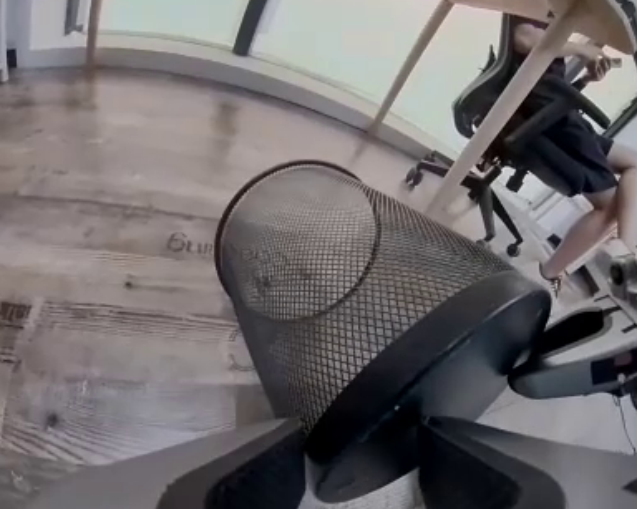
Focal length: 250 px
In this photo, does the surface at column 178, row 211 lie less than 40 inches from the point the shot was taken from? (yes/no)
Yes.
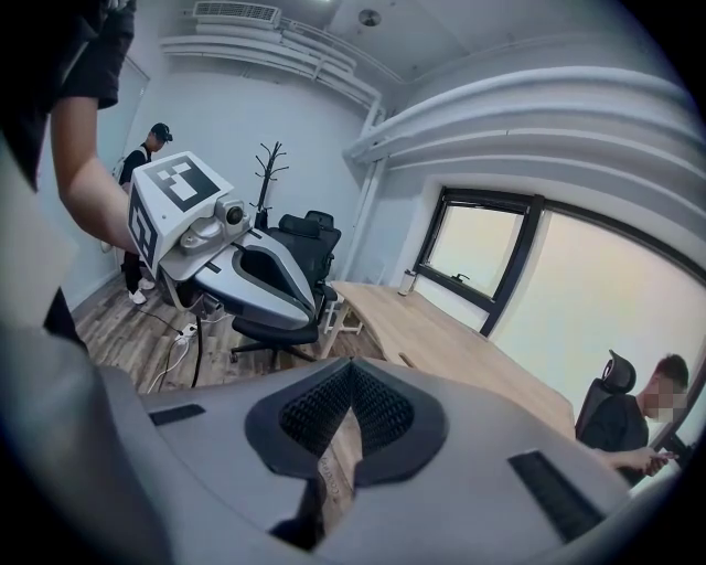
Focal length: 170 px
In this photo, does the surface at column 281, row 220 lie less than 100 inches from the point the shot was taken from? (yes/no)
Yes.
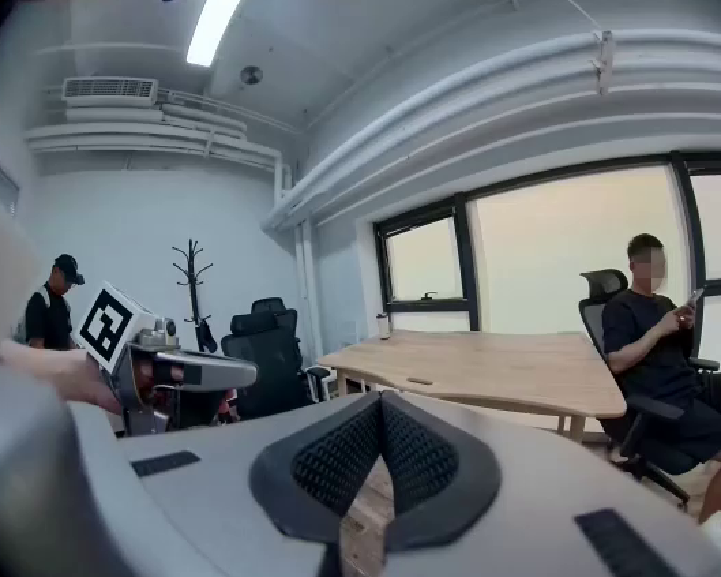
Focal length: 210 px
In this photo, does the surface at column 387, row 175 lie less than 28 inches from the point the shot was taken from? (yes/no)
No.
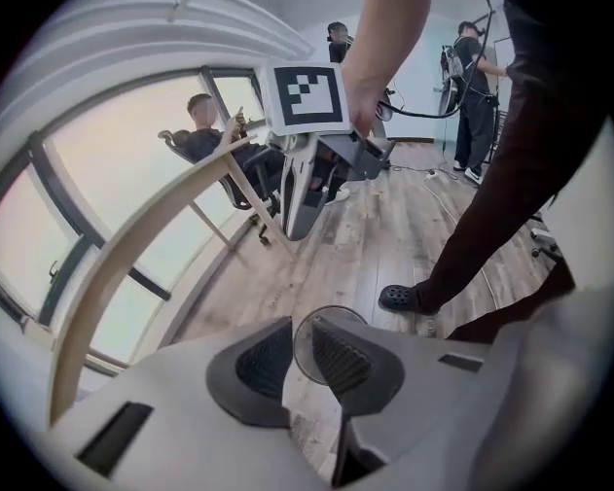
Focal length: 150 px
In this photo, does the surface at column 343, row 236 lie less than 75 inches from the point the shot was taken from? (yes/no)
Yes.
